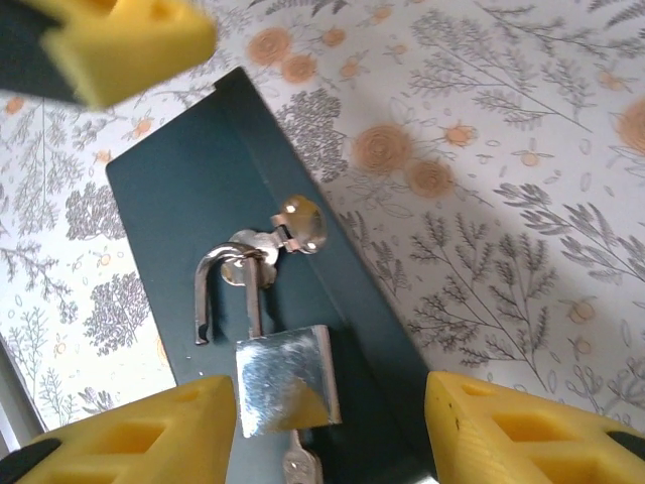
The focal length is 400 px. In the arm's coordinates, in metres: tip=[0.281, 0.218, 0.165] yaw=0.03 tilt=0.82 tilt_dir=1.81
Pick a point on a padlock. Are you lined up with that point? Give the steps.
Padlock: pixel (285, 381)
Where the gripper would land, going straight down: (341, 391)
Offset right in the image ~ -0.015 m
Offset up in the image ~ 0.002 m
Image right, in the arm's axes = (cos(yaw), sin(yaw)) = (cos(0.03), sin(0.03)) = (1.000, 0.030)
Image up, in the arm's axes = (-sin(yaw), cos(yaw)) = (-0.030, 1.000)
Move = offset right * image right + offset up * image up = -0.015 * (1.000, 0.030) + 0.002 * (-0.030, 1.000) = (-0.015, 0.002) m
Target = tip + move = (0.281, 0.218) + (-0.015, 0.002) = (0.266, 0.220) m
Distance to move = sqrt((-0.015)**2 + 0.002**2) = 0.015 m
Lined up (within 0.02 m)? 0.015 < 0.02, so yes
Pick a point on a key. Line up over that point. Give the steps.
Key: pixel (299, 466)
Where the gripper would land, going straight down: (341, 391)
Offset right in the image ~ -0.015 m
Offset up in the image ~ -0.020 m
Image right, in the arm's axes = (cos(yaw), sin(yaw)) = (cos(0.03), sin(0.03)) = (1.000, 0.030)
Image up, in the arm's axes = (-sin(yaw), cos(yaw)) = (-0.030, 1.000)
Move = offset right * image right + offset up * image up = -0.015 * (1.000, 0.030) + (-0.020) * (-0.030, 1.000) = (-0.014, -0.020) m
Target = tip + move = (0.281, 0.218) + (-0.014, -0.020) = (0.267, 0.198) m
Distance to move = sqrt((-0.014)**2 + (-0.020)**2) = 0.024 m
Lined up already (within 0.02 m)? 0.024 >= 0.02, so no
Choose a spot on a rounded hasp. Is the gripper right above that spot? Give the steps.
Rounded hasp: pixel (299, 224)
Where the gripper would land, going straight down: (341, 391)
Offset right in the image ~ -0.014 m
Offset up in the image ~ 0.053 m
Image right, in the arm's axes = (cos(yaw), sin(yaw)) = (cos(0.03), sin(0.03)) = (1.000, 0.030)
Image up, in the arm's axes = (-sin(yaw), cos(yaw)) = (-0.030, 1.000)
Move = offset right * image right + offset up * image up = -0.014 * (1.000, 0.030) + 0.053 * (-0.030, 1.000) = (-0.016, 0.053) m
Target = tip + move = (0.281, 0.218) + (-0.016, 0.053) = (0.265, 0.271) m
Distance to move = sqrt((-0.016)**2 + 0.053**2) = 0.055 m
Lined up (within 0.02 m)? 0.055 >= 0.02, so no
